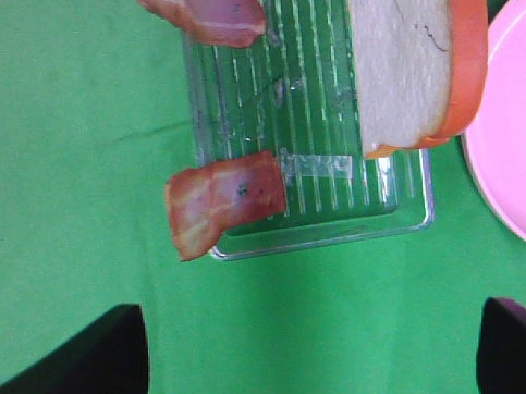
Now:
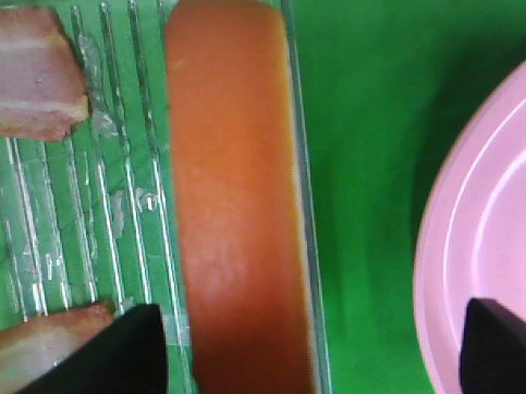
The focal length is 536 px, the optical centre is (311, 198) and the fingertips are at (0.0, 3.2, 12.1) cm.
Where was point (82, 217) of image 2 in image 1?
[256, 97]
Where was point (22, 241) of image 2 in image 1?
[218, 113]
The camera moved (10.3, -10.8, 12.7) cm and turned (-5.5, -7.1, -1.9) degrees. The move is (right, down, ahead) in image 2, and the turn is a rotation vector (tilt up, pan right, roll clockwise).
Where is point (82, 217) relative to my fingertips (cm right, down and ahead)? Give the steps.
Same point in image 1: (256, 97)
Lens distortion: small
Corrected for the turn = (256, 97) rotated by (5.5, 7.1, 1.9) degrees = (326, 42)
Parallax in x = 326 - 82 = 244 px
Pixels from centre = 326 - 311 = 15 px
Depth = (focal length × move right - pixels from centre × move ahead) / parallax = (536 × 10.3 - 15 × 12.7) / 244 = (5520.8 - 190.5) / 244 = 5330.3 / 244 = 21.8 cm
Right of the camera = (x - centre x) × depth / focal length = (82 - 311) × 21.8 / 536 = -9.3 cm
Down from the camera = (y - centre y) × depth / focal length = (217 - 198) × 21.8 / 536 = 0.8 cm
From the fingertips = (right, down, depth) - fingertips = (-9.3, 0.8, 21.8) - (0.0, 3.2, 12.1) = (-9.3, -2.4, 9.7) cm
Would the fingertips close on that exact spot? no
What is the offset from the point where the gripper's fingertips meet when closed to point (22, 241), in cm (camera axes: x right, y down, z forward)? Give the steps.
Same point in image 1: (218, 113)
Lens distortion: small
Corrected for the turn = (218, 113) rotated by (5.5, 7.1, 1.9) degrees = (288, 59)
Parallax in x = 288 - 22 = 266 px
Pixels from centre = 288 - 311 = -23 px
Depth = (focal length × move right - pixels from centre × move ahead) / parallax = (536 × 10.3 - (-23) × 12.7) / 266 = (5520.8 - (-292.1)) / 266 = 5812.9 / 266 = 21.9 cm
Right of the camera ≈ -11.7 cm
Down from the camera ≈ 1.7 cm
From the fingertips = (right, down, depth) - fingertips = (-11.7, 1.7, 21.9) - (0.0, 3.2, 12.1) = (-11.7, -1.5, 9.8) cm
Would the fingertips close on that exact spot? no
